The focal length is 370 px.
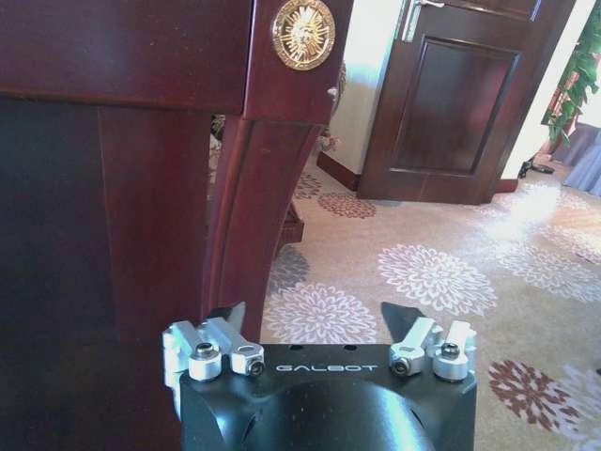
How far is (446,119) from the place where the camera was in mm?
1851

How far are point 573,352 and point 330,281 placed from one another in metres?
0.760

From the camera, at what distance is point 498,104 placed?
1.906 meters

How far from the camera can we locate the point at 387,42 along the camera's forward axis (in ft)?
5.497

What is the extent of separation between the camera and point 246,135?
285mm

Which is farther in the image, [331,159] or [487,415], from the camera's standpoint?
[331,159]

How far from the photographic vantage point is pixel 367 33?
1.829 m

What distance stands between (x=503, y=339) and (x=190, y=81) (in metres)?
1.186

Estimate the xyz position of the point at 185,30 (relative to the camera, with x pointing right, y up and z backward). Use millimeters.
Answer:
(-67, 119, -220)

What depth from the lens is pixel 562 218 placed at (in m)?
2.164

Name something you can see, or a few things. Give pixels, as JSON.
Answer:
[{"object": "table leg", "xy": [249, 216]}]

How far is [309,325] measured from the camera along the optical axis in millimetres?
1028

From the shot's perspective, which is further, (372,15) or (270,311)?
(372,15)

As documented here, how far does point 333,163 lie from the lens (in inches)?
85.15

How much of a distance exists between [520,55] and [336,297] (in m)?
1.571

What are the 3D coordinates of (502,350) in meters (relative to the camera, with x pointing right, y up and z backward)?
(0.594, -0.356, -1.055)

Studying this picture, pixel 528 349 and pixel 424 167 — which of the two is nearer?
pixel 528 349

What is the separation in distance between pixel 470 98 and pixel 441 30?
38.3 centimetres
